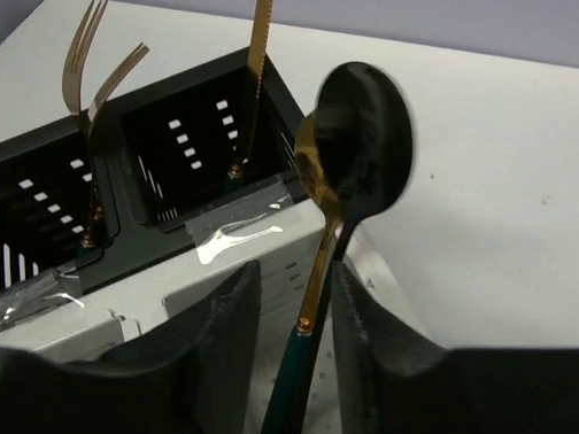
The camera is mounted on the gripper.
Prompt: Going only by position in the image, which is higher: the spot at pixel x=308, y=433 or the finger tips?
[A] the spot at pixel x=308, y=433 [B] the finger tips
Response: [B]

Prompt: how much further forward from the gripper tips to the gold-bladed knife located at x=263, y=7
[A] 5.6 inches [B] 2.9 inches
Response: [A]

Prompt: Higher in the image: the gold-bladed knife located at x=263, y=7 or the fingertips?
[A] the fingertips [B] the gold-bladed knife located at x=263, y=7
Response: [B]

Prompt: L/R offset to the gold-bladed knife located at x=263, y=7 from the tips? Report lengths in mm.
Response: left: 19 millimetres

